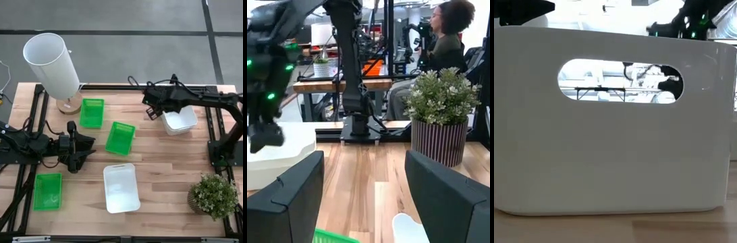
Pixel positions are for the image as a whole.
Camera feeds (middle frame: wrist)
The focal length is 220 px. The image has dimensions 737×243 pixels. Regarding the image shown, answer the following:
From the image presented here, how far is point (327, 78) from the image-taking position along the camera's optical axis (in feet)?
5.92

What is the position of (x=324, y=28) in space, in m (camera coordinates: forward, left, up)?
(2.148, 0.444, 0.927)

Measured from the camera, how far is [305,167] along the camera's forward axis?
0.268 ft

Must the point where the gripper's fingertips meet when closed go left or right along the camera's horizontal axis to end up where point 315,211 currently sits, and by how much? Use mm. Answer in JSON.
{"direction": "left", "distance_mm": 20}

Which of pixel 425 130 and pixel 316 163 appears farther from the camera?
pixel 425 130

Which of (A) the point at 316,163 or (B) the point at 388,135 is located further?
(B) the point at 388,135

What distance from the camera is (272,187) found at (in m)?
0.06

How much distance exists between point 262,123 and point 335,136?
40.8cm

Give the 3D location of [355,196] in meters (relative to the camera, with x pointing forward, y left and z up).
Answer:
(0.473, 0.028, -0.164)

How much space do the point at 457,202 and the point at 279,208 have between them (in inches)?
2.02

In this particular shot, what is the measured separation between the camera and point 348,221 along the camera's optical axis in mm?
407

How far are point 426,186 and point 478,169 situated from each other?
0.55 m

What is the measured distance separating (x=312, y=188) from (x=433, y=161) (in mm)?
50

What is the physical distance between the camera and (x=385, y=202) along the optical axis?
1.496ft

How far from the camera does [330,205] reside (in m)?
0.45

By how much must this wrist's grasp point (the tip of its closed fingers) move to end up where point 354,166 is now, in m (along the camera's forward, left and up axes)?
(0.476, 0.038, -0.101)

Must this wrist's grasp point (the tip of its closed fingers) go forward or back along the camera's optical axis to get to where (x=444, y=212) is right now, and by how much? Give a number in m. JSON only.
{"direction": "back", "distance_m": 0.035}

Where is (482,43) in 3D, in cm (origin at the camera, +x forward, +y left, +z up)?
(61.1, -30.1, 21.0)

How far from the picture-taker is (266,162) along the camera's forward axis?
0.46 m

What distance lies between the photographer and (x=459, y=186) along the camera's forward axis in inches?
2.78

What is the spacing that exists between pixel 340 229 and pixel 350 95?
36.5cm

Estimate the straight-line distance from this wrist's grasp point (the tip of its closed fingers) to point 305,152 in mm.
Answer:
396

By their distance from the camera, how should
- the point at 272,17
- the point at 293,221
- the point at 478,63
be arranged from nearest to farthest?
the point at 293,221, the point at 272,17, the point at 478,63

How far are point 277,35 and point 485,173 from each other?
53.7cm

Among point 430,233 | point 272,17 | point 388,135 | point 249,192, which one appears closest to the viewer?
point 430,233

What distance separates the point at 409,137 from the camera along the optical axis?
708 millimetres

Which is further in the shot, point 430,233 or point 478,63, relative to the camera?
point 478,63
